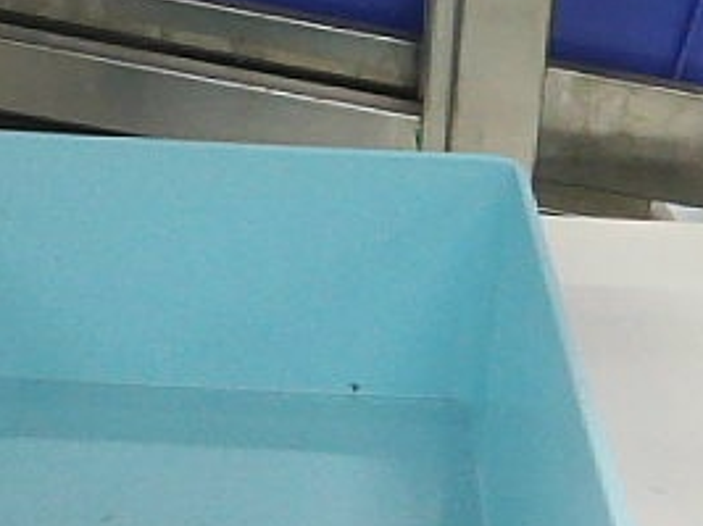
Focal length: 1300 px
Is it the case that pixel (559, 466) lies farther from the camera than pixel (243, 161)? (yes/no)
No
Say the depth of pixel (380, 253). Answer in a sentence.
Relative to the camera, pixel (380, 253) sits at a depth of 47.4 centimeters.
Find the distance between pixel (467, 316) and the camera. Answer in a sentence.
The distance between the camera and pixel (467, 316) comes out to 48.7 centimeters.
